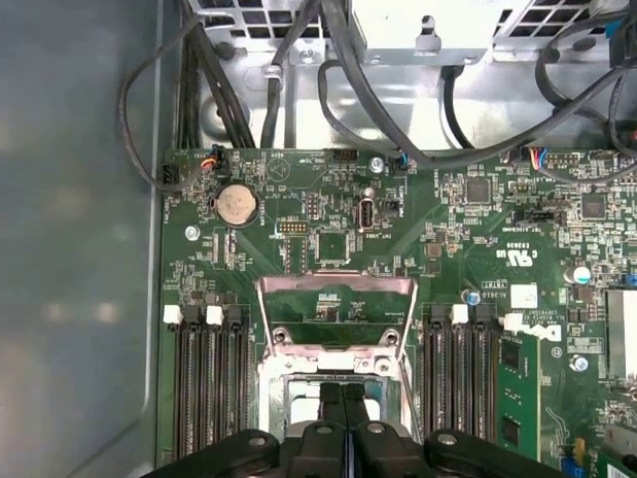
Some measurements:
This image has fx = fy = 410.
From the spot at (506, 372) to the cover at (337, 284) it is 8.8 centimetres.
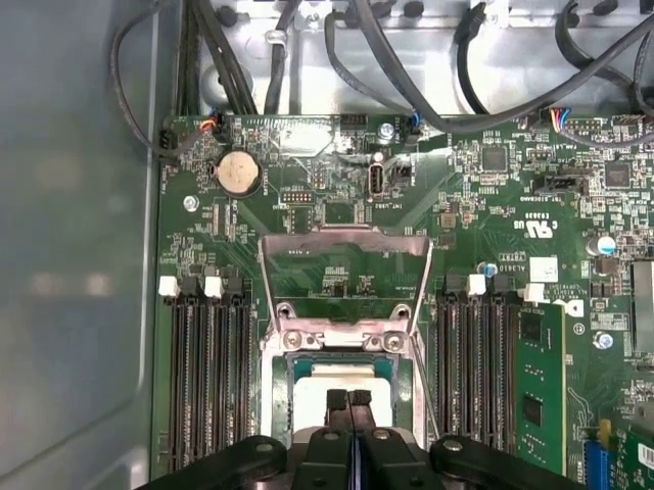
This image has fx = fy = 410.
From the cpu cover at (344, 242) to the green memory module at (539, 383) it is 10.2 centimetres.
